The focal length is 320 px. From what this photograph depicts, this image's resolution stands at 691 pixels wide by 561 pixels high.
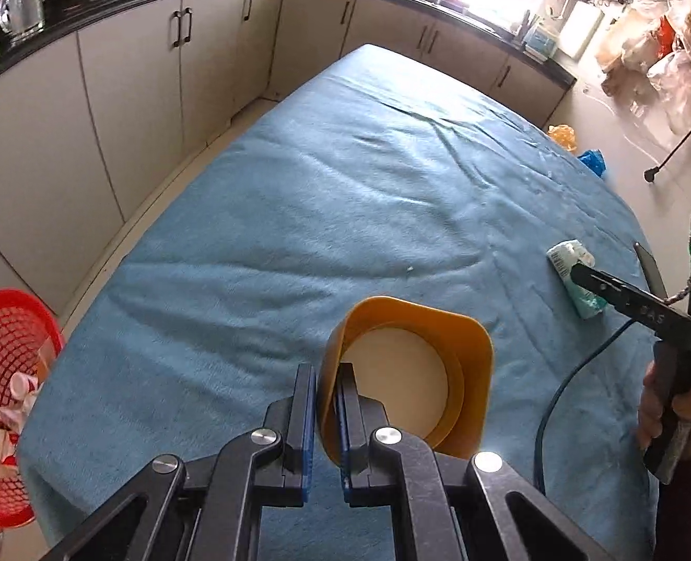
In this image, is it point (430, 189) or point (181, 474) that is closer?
point (181, 474)

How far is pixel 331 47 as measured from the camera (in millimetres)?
1268

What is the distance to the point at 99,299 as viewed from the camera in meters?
0.13

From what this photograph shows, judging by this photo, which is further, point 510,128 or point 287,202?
point 510,128

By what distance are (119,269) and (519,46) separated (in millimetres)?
2064

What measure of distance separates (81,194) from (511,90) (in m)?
1.73

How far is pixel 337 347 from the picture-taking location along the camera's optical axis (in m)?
0.10

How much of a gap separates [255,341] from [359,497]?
0.10 metres

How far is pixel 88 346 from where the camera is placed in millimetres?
119

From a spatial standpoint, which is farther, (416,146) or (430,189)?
(416,146)

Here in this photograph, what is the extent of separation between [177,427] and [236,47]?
4.645ft

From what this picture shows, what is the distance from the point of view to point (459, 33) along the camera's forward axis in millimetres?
1057

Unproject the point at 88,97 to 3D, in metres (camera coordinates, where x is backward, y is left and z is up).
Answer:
(-0.486, 0.605, 0.452)

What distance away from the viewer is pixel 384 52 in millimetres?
468

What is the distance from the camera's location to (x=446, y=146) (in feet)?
1.03

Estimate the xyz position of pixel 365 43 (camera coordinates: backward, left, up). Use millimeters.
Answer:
(-1213, -115, 1123)

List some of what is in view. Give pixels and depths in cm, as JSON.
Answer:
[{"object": "orange paper cup", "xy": [411, 376], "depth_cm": 12.8}, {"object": "blue-covered table", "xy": [328, 204], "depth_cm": 20.9}, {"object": "pack", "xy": [564, 261], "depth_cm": 24.5}]

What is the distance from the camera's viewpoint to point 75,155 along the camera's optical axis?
0.54m
